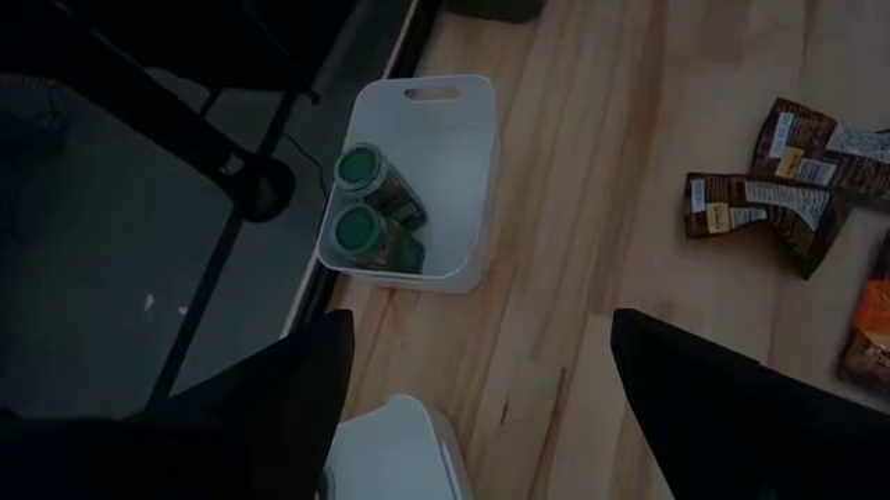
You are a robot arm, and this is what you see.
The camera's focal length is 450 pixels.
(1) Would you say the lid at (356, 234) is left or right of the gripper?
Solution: Left
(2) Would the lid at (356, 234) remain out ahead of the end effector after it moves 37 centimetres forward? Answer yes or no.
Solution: No
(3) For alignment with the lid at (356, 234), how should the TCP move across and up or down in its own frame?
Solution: 8.2 centimetres left, then 5.0 centimetres down
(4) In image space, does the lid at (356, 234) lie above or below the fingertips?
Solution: Above
